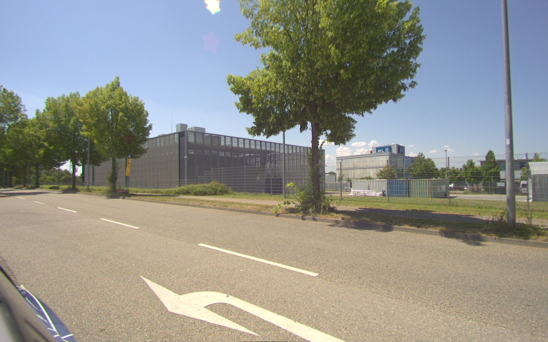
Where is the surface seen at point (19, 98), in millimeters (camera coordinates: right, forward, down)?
(-25241, 28735, -7032)

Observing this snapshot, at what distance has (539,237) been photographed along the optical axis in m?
5.54

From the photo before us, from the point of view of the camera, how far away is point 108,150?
2122 cm

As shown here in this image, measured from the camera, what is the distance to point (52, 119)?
2712cm

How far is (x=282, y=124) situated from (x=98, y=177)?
57.6 meters

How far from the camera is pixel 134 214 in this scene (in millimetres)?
11187

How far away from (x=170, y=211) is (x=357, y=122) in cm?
813

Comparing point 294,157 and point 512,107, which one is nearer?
point 512,107

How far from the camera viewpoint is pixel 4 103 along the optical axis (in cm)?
2600

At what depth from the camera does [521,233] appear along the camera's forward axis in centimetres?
571

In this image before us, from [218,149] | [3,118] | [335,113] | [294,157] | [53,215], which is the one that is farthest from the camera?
[294,157]

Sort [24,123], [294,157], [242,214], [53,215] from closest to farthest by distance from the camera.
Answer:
[242,214], [53,215], [24,123], [294,157]

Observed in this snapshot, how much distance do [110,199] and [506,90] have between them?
2043 cm

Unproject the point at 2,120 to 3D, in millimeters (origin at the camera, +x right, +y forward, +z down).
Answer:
(-24362, 25921, -4360)

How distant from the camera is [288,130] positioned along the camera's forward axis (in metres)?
10.8

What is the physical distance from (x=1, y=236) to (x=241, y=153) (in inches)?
1422

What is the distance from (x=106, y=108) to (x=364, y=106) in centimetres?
1824

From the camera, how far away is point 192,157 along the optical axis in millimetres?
36514

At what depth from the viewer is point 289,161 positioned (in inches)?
2043

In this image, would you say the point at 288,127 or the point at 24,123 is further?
the point at 24,123

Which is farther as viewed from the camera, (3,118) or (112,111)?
(3,118)

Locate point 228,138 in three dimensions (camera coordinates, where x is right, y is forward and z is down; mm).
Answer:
(-5926, 41210, -4377)

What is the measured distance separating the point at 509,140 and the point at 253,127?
742cm
